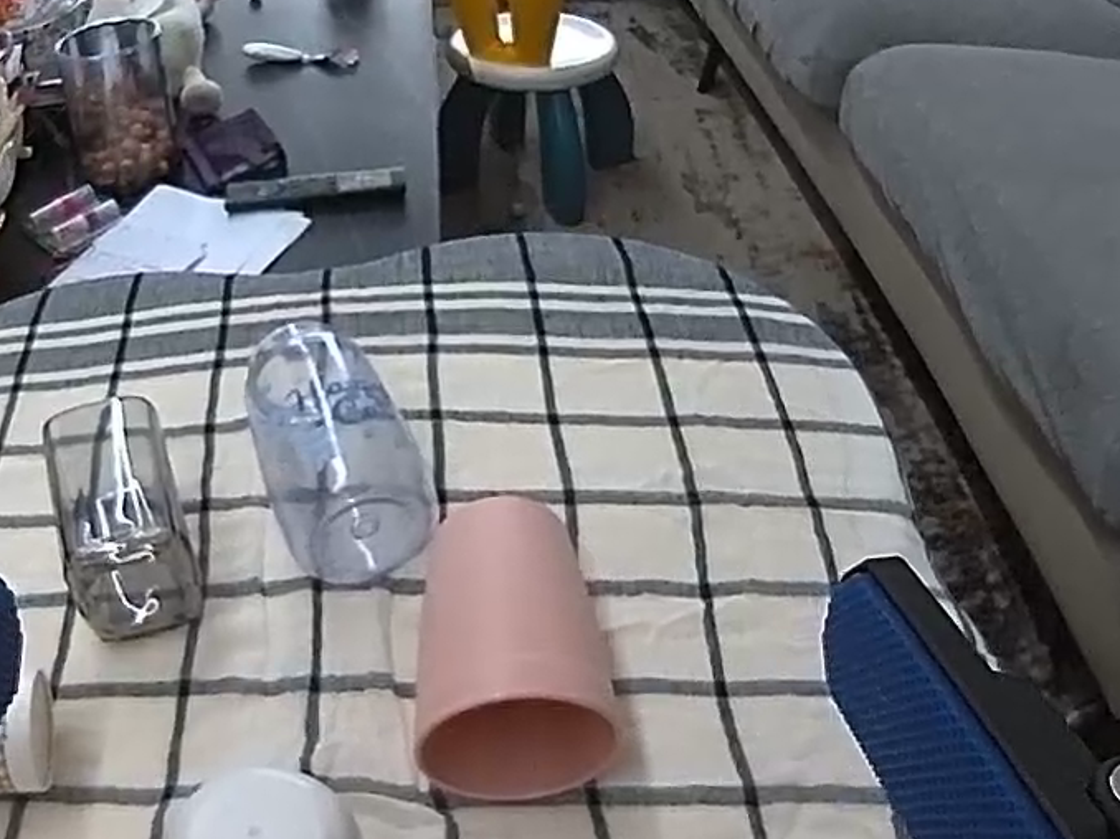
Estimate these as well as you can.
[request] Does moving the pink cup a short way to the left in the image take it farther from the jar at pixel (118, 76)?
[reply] No.
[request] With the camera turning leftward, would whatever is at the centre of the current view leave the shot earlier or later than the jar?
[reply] Earlier.
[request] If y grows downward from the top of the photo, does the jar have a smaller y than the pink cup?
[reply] Yes.
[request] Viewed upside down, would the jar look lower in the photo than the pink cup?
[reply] Yes.
